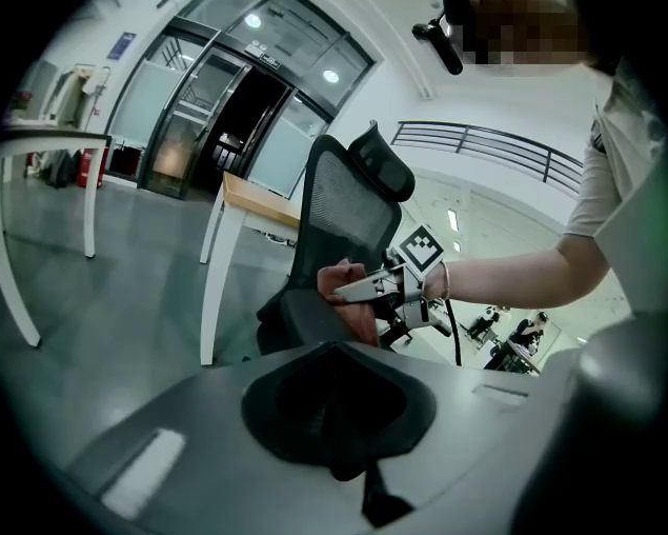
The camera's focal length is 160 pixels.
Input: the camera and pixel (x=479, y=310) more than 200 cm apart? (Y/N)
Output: Y
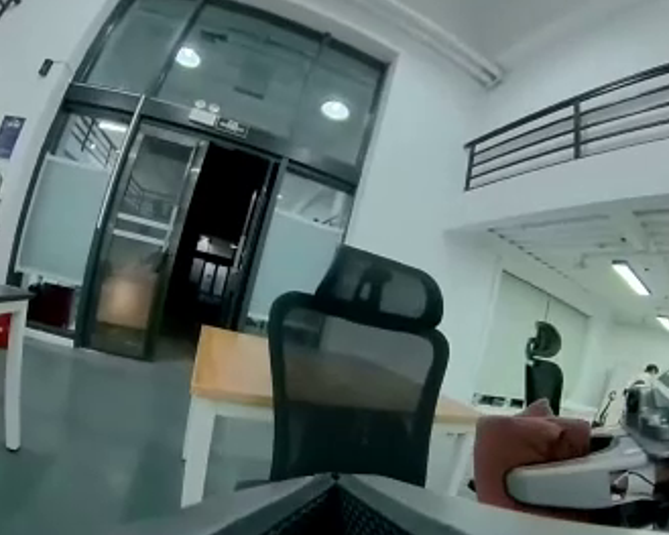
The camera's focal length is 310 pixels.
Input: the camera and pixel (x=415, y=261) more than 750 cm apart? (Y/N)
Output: N
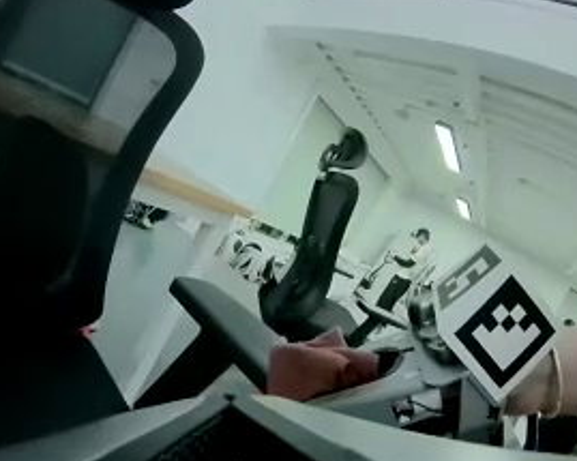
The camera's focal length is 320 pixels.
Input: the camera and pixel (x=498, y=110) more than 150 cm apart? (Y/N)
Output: Y
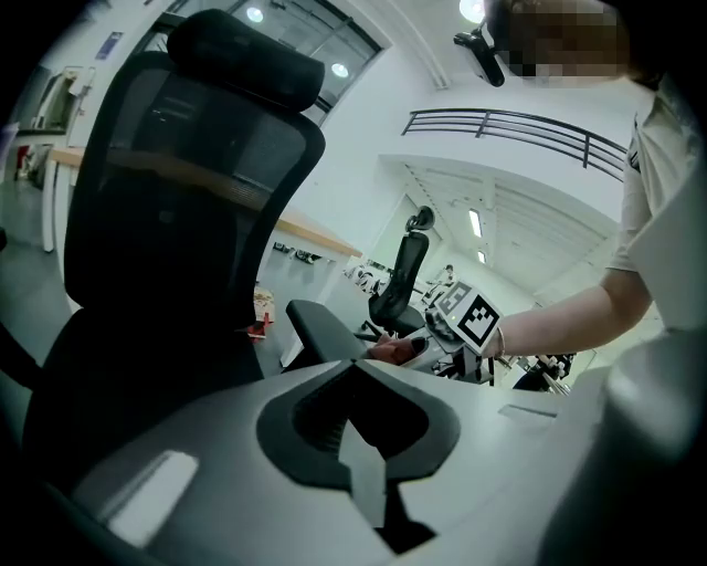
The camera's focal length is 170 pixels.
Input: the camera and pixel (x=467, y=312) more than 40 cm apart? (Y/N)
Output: N
